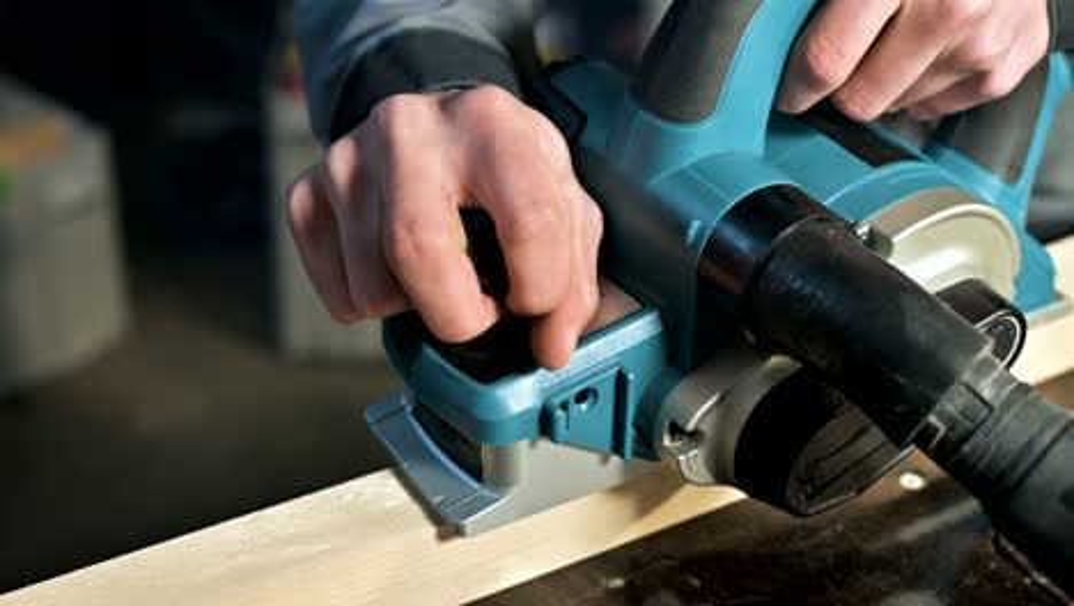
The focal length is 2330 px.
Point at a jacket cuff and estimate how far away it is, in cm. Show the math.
Position in the image: (418, 72)
Edge pixels: (340, 92), (503, 53)
Size in pixels = sqrt((503 - 340)**2 + (92 - 53)**2) = 168 px
Actual size ~ 6.5 cm
Depth = focal length * actual size / size in pixels = 2330 * 6.5 / 168 = 90.1 cm
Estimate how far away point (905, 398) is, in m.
0.757
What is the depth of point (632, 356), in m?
0.827
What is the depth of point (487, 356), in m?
0.820
